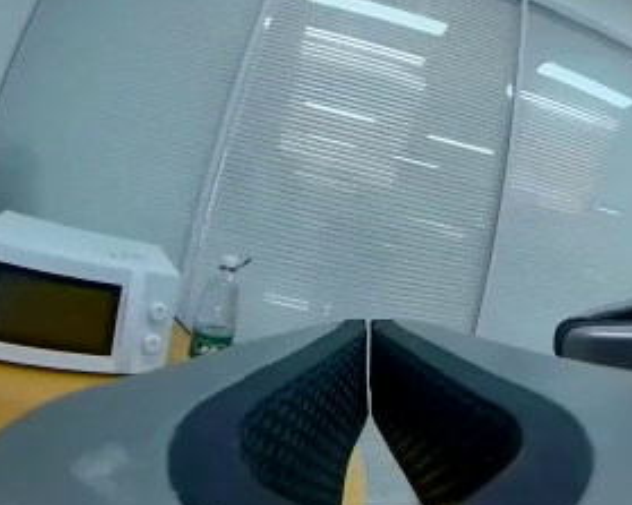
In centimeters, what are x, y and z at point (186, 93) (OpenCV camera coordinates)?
(-48.7, -55.3, 113.0)

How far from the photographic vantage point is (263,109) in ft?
3.726

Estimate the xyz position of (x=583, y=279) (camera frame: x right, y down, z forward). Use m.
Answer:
(1.096, 0.174, 1.215)

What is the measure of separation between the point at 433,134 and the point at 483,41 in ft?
1.554

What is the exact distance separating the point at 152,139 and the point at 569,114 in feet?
5.512

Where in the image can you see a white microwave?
(64, 300)

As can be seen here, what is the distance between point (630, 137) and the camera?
1.133 meters

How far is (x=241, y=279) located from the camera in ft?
3.963

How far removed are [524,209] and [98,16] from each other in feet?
6.230

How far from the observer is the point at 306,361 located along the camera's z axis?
9.6cm

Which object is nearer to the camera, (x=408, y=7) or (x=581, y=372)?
(x=581, y=372)

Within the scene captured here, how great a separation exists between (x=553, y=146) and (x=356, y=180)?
0.836 m

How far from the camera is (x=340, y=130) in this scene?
1.143 m

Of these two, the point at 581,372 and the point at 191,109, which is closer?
the point at 581,372

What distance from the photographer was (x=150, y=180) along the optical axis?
117.4 centimetres

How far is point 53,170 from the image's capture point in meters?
1.174

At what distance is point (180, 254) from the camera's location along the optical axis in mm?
1204

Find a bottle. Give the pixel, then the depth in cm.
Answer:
[218, 309], 72.9 cm
